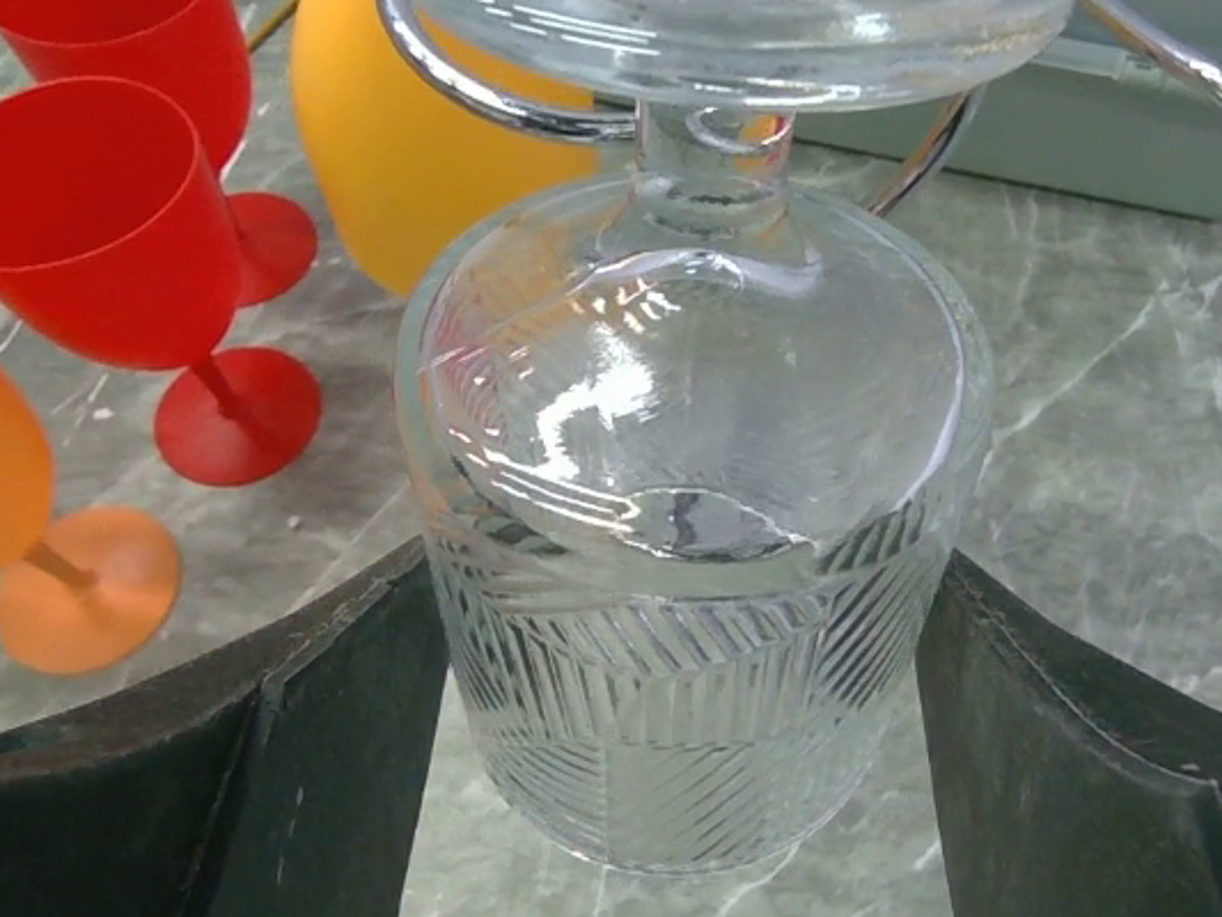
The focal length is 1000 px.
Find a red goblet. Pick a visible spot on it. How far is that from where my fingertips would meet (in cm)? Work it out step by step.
Where the fingertips would meet: at (683, 561), depth ~ 14.9 cm
Red goblet: at (65, 193), depth ~ 35.8 cm
Ahead = object depth - fingertip depth = 35.8 - 14.9 = 20.9 cm
Right of the fingertips ~ -23.2 cm
Down from the fingertips ~ -10.6 cm
Distance = sqrt(ahead**2 + right**2 + down**2) = sqrt(20.9**2 + (-23.2)**2 + (-10.6)**2) = 33.0 cm
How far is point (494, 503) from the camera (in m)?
0.11
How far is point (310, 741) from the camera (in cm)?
9.5
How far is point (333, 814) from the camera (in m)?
0.10
